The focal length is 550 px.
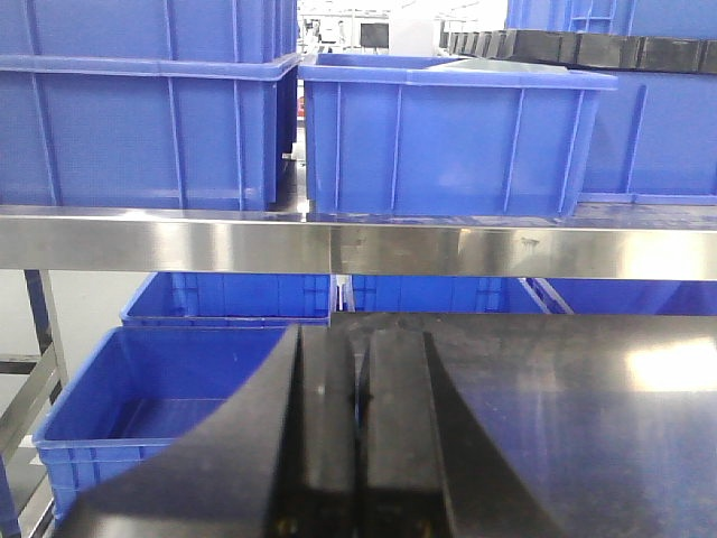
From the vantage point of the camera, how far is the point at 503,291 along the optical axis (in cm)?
125.2

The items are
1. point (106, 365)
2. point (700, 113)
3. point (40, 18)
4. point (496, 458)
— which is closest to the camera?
point (496, 458)

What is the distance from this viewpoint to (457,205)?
62.0 cm

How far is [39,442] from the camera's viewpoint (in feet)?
2.554

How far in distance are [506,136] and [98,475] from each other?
2.391ft

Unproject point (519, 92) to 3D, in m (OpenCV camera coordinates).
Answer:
(0.187, -0.167, 0.584)

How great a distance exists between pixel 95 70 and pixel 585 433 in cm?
54.6

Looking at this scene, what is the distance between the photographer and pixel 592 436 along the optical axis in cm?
43.3

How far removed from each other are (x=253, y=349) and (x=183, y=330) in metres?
0.149

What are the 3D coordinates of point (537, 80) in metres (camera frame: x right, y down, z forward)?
(0.203, -0.177, 0.576)

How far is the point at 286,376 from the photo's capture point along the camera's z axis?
9.6cm

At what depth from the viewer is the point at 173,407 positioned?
3.778 feet

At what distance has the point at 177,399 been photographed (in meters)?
1.175

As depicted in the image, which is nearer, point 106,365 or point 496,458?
point 496,458

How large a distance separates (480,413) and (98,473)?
60.4cm

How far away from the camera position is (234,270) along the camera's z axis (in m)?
0.596

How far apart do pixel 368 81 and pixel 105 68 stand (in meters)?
0.257

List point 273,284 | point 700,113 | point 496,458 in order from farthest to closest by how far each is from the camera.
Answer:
point 273,284
point 700,113
point 496,458

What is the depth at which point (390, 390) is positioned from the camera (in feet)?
0.309

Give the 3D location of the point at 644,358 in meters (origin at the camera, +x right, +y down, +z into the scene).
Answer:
(0.301, 0.108, 0.552)

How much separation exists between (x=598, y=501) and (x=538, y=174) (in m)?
0.355

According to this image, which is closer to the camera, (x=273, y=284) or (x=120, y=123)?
(x=120, y=123)

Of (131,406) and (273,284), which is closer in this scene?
(131,406)
